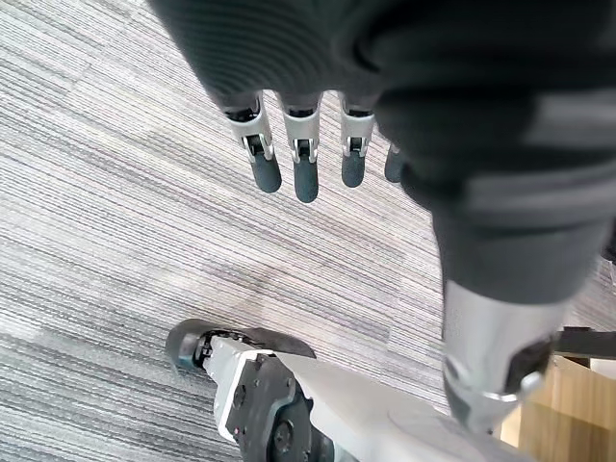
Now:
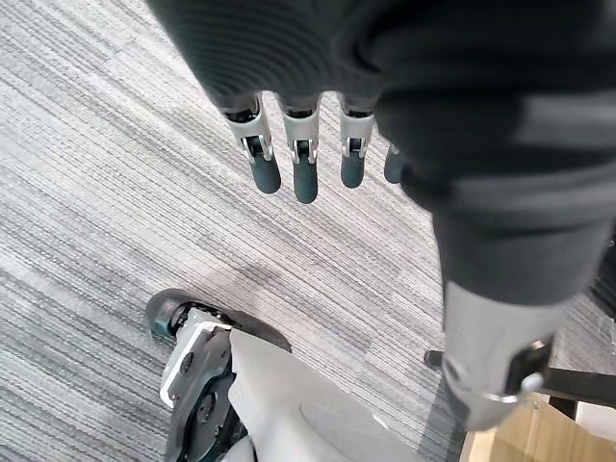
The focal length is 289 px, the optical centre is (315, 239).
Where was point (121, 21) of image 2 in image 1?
[72, 48]
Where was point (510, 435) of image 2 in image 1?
[536, 394]
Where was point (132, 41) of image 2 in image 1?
[88, 68]
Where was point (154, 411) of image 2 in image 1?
[195, 442]
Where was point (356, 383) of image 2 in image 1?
[382, 373]
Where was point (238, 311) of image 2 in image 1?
[257, 328]
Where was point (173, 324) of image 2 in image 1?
[198, 356]
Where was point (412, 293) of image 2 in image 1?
[420, 275]
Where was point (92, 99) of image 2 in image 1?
[61, 139]
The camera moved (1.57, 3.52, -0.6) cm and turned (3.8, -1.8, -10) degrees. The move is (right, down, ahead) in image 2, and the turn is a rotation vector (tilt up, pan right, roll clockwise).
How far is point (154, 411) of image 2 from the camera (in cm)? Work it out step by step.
Same point in image 1: (195, 442)
Lens distortion: small
With the camera's turn undone = (195, 442) rotated by (-3.8, 1.8, 10) degrees = (164, 444)
Parallax in y = 444 - 411 = 33 px
Pixels from centre = 444 - 239 = 205 px
Depth = (focal length * move down - pixels from centre * move ahead) / parallax = (289 * 3.52 - 205 * (-0.6)) / 33 = (1017.28 - (-123)) / 33 = 1140.28 / 33 = 34.6 cm
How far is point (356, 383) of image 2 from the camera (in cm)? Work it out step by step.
Same point in image 1: (382, 373)
Lens distortion: small
With the camera's turn undone = (382, 373) rotated by (-3.8, 1.8, 10) degrees = (367, 409)
Parallax in y = 409 - 383 = 26 px
Pixels from centre = 409 - 239 = 170 px
Depth = (focal length * move down - pixels from centre * move ahead) / parallax = (289 * 3.52 - 170 * (-0.6)) / 26 = (1017.28 - (-102)) / 26 = 1119.28 / 26 = 43.0 cm
